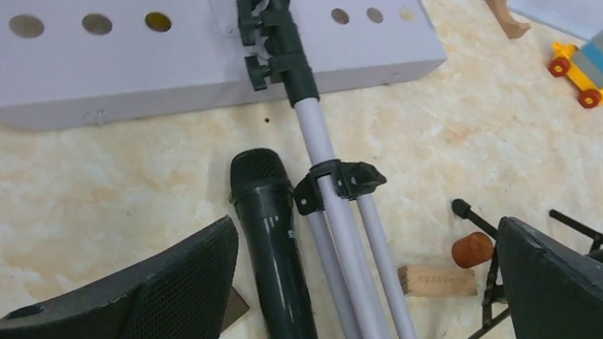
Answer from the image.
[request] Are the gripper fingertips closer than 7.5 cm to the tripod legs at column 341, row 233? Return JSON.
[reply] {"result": false}
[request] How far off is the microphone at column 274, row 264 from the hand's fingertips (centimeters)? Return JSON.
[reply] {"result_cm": 18.6}
